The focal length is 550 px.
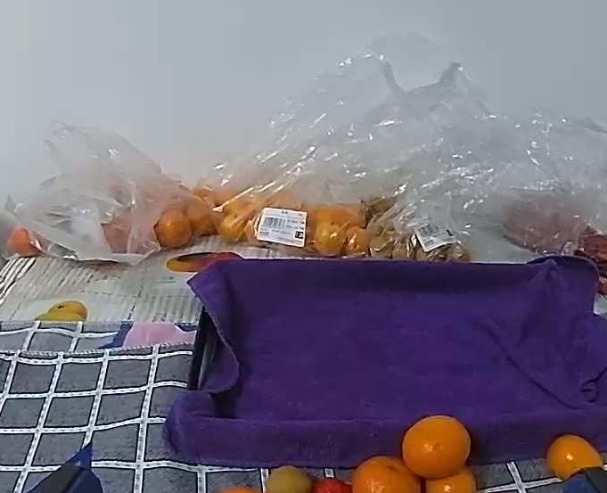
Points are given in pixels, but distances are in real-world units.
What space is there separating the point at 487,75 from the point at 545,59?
0.079m

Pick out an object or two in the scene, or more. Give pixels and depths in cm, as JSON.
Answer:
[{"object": "purple towel-lined tray", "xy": [397, 356], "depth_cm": 43.4}]

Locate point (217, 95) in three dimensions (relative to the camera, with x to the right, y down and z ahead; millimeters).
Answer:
(-102, -179, 627)

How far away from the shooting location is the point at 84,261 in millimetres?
570

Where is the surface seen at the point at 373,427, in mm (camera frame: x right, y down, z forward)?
(43, 111, 323)

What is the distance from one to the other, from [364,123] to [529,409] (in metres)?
0.349

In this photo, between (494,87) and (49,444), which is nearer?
(49,444)

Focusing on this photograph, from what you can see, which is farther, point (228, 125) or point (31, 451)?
point (228, 125)

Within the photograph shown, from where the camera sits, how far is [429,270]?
0.505 meters

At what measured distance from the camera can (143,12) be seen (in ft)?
1.895

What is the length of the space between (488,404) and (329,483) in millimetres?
151

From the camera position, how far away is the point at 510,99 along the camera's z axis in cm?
62.7

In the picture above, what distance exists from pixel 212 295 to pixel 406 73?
355 mm

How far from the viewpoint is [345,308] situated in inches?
19.31

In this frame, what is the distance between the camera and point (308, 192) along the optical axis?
0.594m

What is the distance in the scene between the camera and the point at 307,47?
602 mm

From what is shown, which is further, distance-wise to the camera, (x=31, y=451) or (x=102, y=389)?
(x=102, y=389)

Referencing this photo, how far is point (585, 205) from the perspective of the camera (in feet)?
1.679
